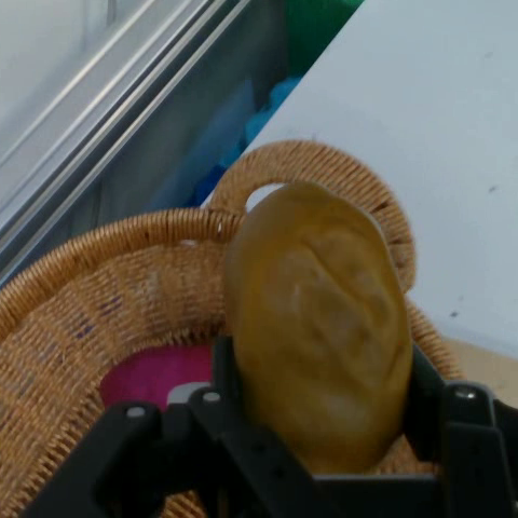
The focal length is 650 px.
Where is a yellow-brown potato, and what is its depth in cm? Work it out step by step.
Pixel: (316, 313)
Endpoints: (234, 347), (405, 311)
Apparent size = √((405 − 234)² + (347 − 311)²) = 175 px
True size ≈ 4.1 cm
Distance from the camera = focal length × true size / apparent size = 650 × 4.1 / 175 = 15.2 cm
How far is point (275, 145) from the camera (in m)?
0.333
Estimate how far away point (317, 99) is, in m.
0.518
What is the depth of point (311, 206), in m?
0.163
